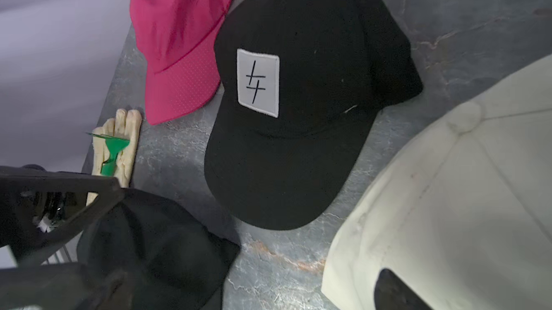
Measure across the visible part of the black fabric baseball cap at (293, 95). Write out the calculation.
Real size ≈ 16.5 cm
Edge pixels: (218, 34), (360, 149)
Apparent size = √((360 - 218)² + (149 - 34)²) = 183 px
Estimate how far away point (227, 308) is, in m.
0.278
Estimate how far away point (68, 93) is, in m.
0.548
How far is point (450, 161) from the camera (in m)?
0.128
